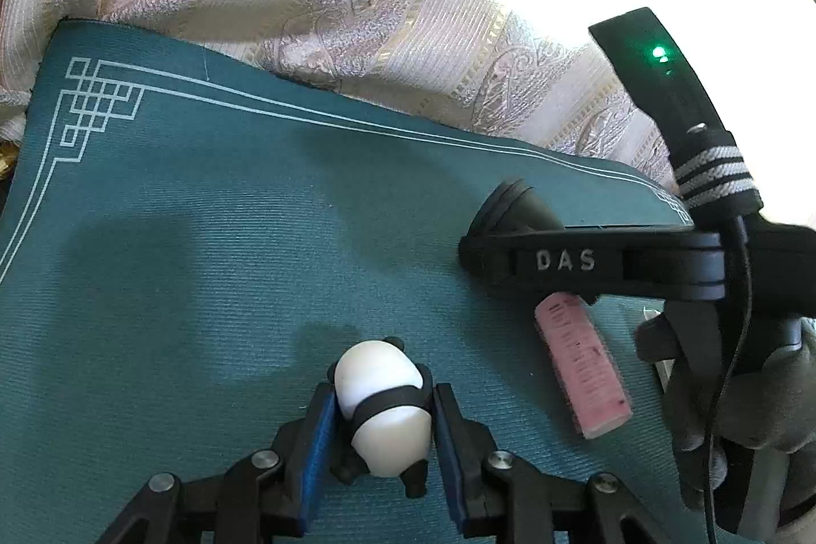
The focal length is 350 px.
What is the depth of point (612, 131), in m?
0.325
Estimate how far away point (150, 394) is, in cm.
11.2
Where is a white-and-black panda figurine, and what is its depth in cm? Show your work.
Position in the image: (383, 391)
Edge pixels: (343, 417), (431, 417)
Size in pixels = 431 − 343 = 88 px
True size ≈ 2.8 cm
Depth = focal length × true size / size in pixels = 350 × 2.8 / 88 = 11.1 cm
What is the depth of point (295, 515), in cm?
6.6
